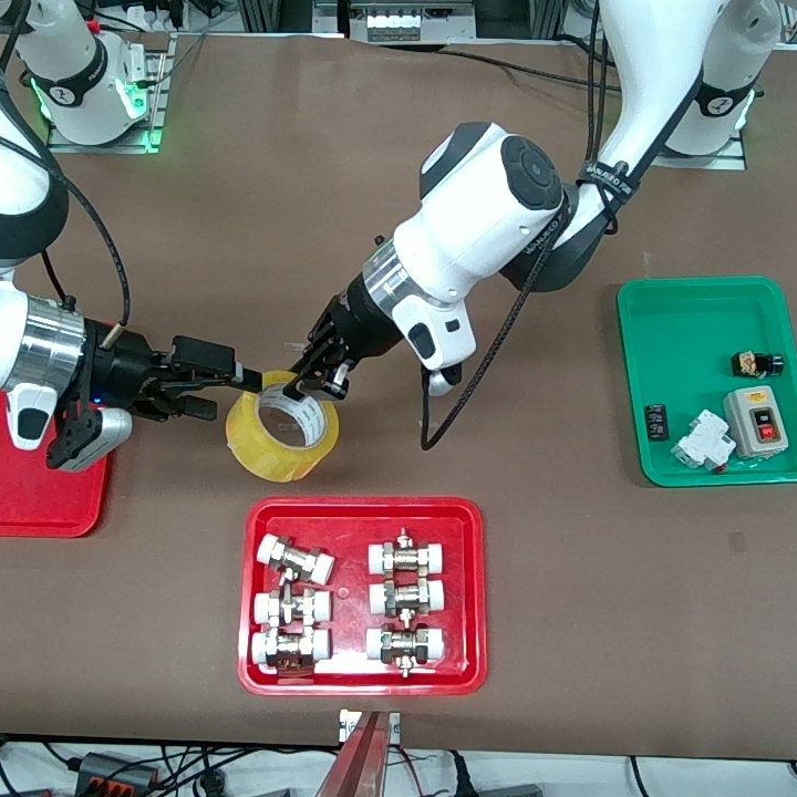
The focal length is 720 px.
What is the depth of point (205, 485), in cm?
107.4
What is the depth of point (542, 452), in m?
1.095
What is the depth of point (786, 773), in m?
0.955
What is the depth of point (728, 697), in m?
0.978
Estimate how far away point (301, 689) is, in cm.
95.8
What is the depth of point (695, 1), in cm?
59.3
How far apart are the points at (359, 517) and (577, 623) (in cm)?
34.1
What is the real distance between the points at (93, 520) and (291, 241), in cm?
53.9
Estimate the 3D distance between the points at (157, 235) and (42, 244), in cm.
70.2
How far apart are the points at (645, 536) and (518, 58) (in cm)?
87.9
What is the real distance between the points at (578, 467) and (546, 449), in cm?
5.4
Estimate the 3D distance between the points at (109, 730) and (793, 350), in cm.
113.4
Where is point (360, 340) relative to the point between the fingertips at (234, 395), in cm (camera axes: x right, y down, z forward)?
13.7, -5.2, -8.2
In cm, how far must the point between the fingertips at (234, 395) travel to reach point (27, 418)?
20.8
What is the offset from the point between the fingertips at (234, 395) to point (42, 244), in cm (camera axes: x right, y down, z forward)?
-9.8, -11.4, -22.1
